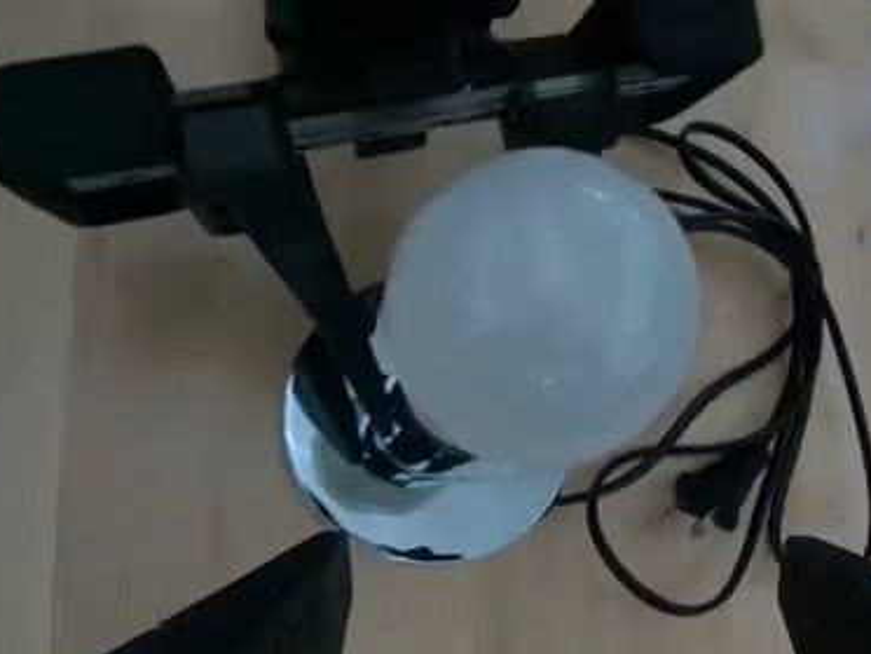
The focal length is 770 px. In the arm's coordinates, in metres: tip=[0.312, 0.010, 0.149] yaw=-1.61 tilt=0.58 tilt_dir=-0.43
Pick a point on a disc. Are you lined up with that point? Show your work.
Disc: pixel (408, 507)
Spot straight below the gripper: (415, 557)
Error right in the picture: about -0.003 m
Error up in the picture: about 0.017 m
Picture right, in the arm's axes = (cos(yaw), sin(yaw)) = (cos(-1.61), sin(-1.61)) = (-0.039, -0.999)
Picture up, in the arm's axes = (-sin(yaw), cos(yaw)) = (0.999, -0.039)
Move = error right * picture right + error up * picture up = -0.003 * (-0.039, -0.999) + 0.017 * (0.999, -0.039) = (0.017, 0.002) m
Target = tip + move = (0.312, 0.010) + (0.017, 0.002) = (0.329, 0.012) m
Distance to move = sqrt(0.017^2 + 0.002^2) = 0.017 m
Lined up (within 0.02 m)? 0.017 < 0.02, so yes
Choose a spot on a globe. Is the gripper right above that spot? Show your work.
Globe: pixel (539, 291)
Spot straight below the gripper: (415, 557)
Error right in the picture: about 0.000 m
Error up in the picture: about 0.044 m
Picture right, in the arm's axes = (cos(yaw), sin(yaw)) = (cos(-1.61), sin(-1.61)) = (-0.039, -0.999)
Picture up, in the arm's axes = (-sin(yaw), cos(yaw)) = (0.999, -0.039)
Move = error right * picture right + error up * picture up = 0.000 * (-0.039, -0.999) + 0.044 * (0.999, -0.039) = (0.044, -0.002) m
Target = tip + move = (0.312, 0.010) + (0.044, -0.002) = (0.356, 0.008) m
Distance to move = sqrt(0.044^2 + (-0.002)^2) = 0.044 m
Lined up (within 0.02 m)? 0.044 >= 0.02, so no
